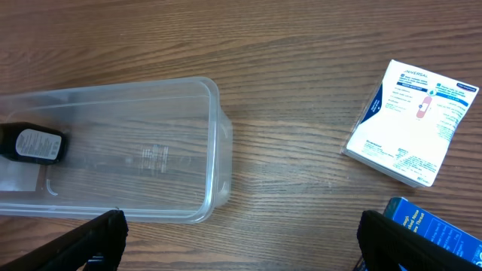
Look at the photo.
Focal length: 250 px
(1) How far must the jaws travel forward to reach the level of the container at (144,165)? Round it. Reply in plain English.
Solution: The forward offset of the container at (144,165) from the gripper's fingertips along the gripper's axis is 0.21 metres.
(2) sideways offset the container at (144,165) vs gripper
Round it. Reply in plain English.
Solution: The lateral move that lines the hand up with the container at (144,165) is 0.13 metres left.
(3) Please say if the blue box at (404,213) is on the left or right of the tool. Reply in plain English.
Solution: Relative to the end effector, the blue box at (404,213) falls on the right.
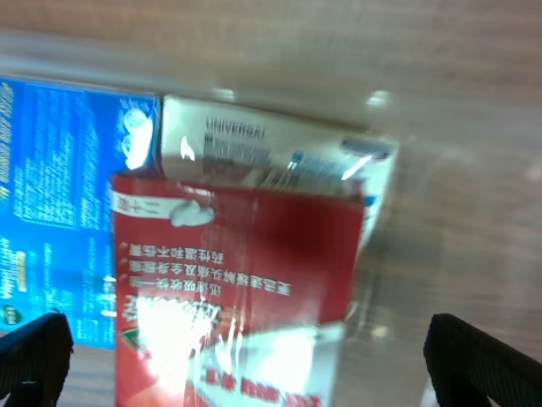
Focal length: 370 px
(4) How far must the jaws travel forward to reach the level of the blue box at (53,135)? Round it. Reply in plain English.
Solution: The forward offset of the blue box at (53,135) from the gripper's fingertips along the gripper's axis is 0.07 metres.
(5) sideways offset the blue box at (53,135) vs gripper
Round it. Reply in plain English.
Solution: The lateral move that lines the hand up with the blue box at (53,135) is 0.07 metres left.
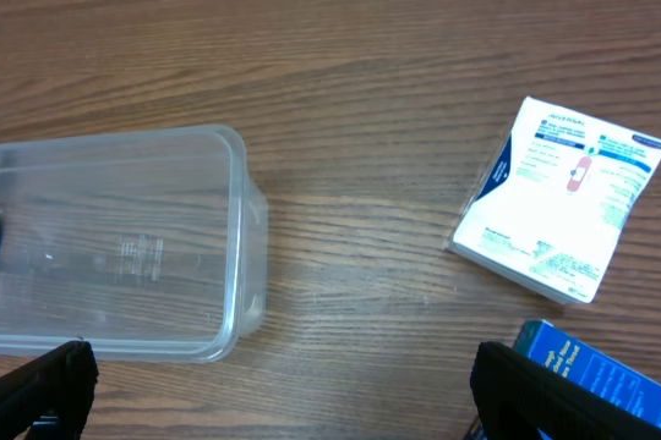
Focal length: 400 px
(6) How far must the jaws travel forward to reach the level of the blue box at (546,344)? Round it. Reply in plain English.
Solution: The forward offset of the blue box at (546,344) from the gripper's fingertips along the gripper's axis is 0.11 metres.
(7) sideways offset the blue box at (546,344) vs gripper
Round it. Reply in plain English.
Solution: The lateral move that lines the hand up with the blue box at (546,344) is 0.15 metres right.
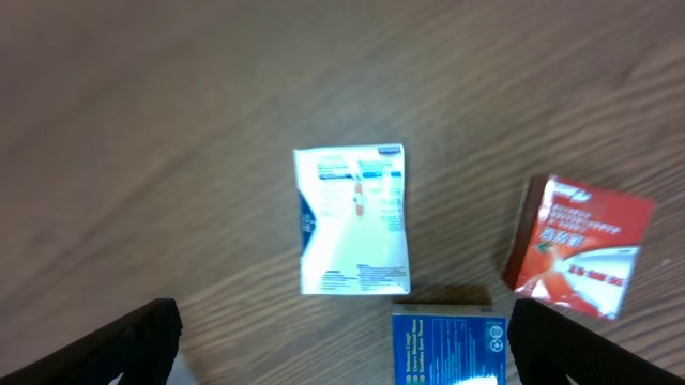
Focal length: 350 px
(8) How far must the jaws travel forward to reach the level of the red box at (583,222)? Round it. Reply in plain English.
Solution: The forward offset of the red box at (583,222) from the gripper's fingertips along the gripper's axis is 0.14 metres.
(9) sideways offset the blue box at (447,337) vs gripper
Round it. Reply in plain English.
Solution: The lateral move that lines the hand up with the blue box at (447,337) is 0.08 metres right.
